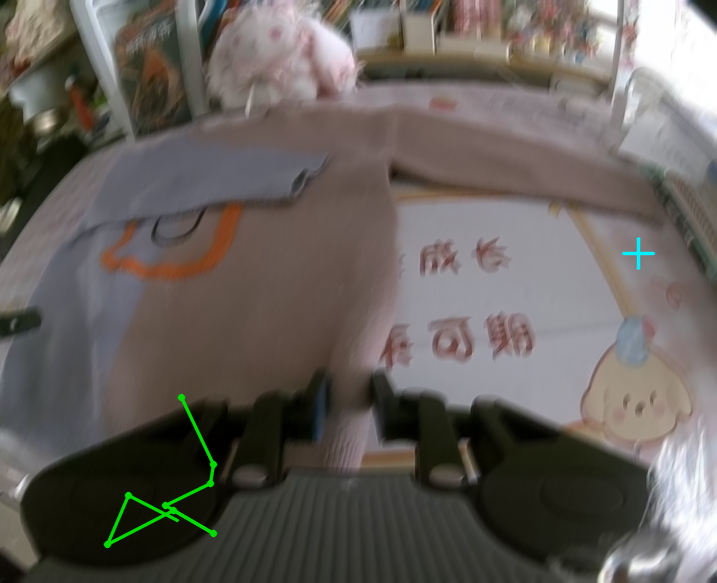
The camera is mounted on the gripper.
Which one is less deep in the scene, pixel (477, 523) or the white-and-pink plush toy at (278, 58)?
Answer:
pixel (477, 523)
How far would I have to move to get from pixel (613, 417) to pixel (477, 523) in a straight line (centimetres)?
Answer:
16.4
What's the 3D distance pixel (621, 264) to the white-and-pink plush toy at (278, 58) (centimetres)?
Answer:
46.1
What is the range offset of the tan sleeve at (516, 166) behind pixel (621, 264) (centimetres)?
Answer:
7.1
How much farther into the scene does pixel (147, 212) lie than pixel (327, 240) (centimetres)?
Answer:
5.8
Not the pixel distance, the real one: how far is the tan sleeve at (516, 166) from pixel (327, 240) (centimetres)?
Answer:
19.4
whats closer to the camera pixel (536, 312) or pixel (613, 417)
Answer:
pixel (613, 417)
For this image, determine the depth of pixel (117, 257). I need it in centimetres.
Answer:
25.6
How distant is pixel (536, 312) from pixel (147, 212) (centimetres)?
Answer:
34.6
